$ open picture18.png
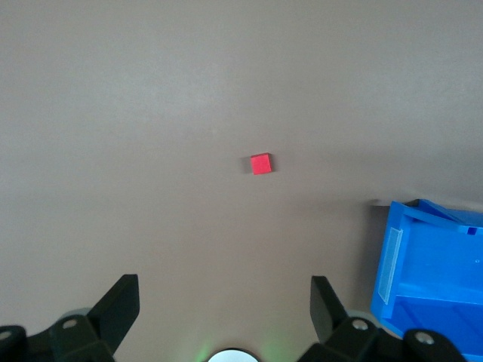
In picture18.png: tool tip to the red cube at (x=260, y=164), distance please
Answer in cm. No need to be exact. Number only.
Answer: 44
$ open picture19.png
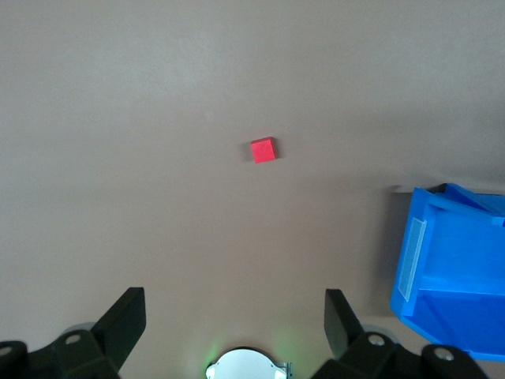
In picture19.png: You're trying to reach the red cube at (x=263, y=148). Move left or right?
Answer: right
